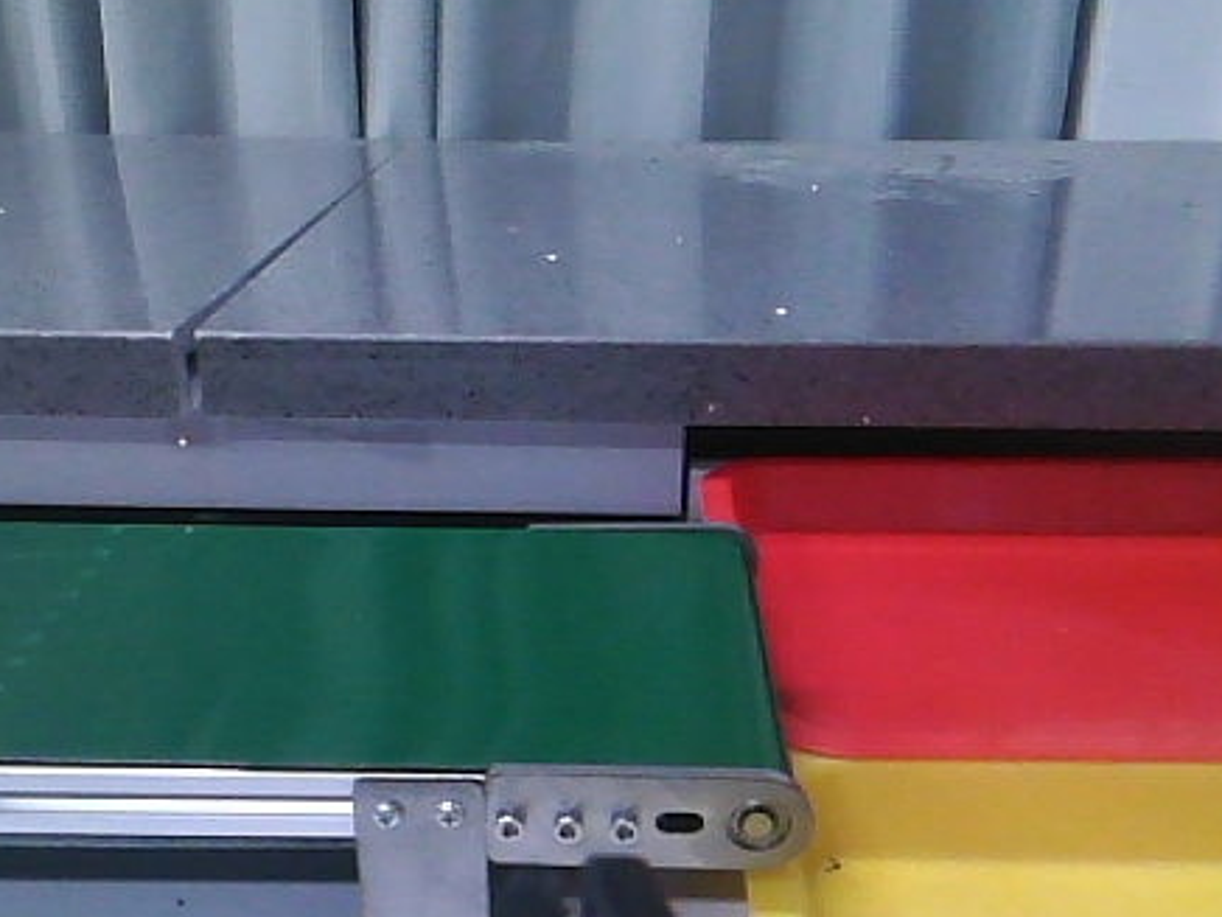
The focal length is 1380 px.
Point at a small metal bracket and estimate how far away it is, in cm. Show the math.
Pixel: (421, 825)
Edges: (362, 886), (486, 886)
Apparent size = 486 - 362 = 124 px
Physical size ≈ 3.2 cm
Distance from the camera = focal length × physical size / apparent size = 1380 × 3.2 / 124 = 35.6 cm
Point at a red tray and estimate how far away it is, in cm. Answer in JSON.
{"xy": [957, 607], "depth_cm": 56.6}
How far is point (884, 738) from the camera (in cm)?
42.0
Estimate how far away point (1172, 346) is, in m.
0.581
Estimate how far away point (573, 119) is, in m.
1.207
